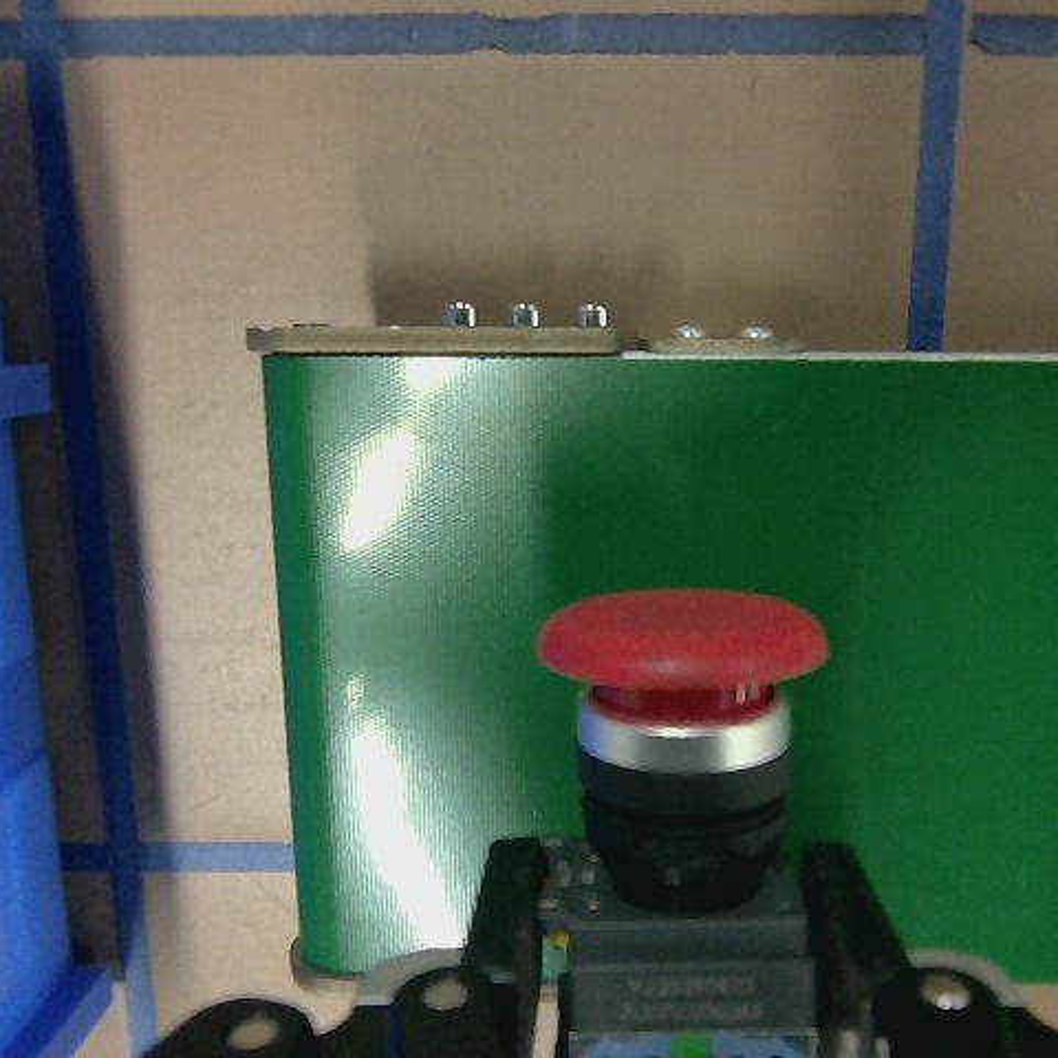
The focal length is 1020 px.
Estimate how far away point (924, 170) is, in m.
0.276
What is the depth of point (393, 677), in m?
0.235
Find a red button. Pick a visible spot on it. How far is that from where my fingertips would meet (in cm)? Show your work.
Where the fingertips would meet: pixel (684, 899), depth ≈ 16.0 cm
Red button: pixel (679, 638), depth ≈ 14.1 cm
Ahead = object depth - fingertip depth = 14.1 - 16.0 = -1.9 cm
Right of the fingertips ≈ -0.2 cm
Down from the fingertips ≈ -4.3 cm
Straight-line distance = sqrt(ahead^2 + right^2 + down^2) = sqrt((-1.9)^2 + (-0.2)^2 + (-4.3)^2) = 4.7 cm
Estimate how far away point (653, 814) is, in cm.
14.1
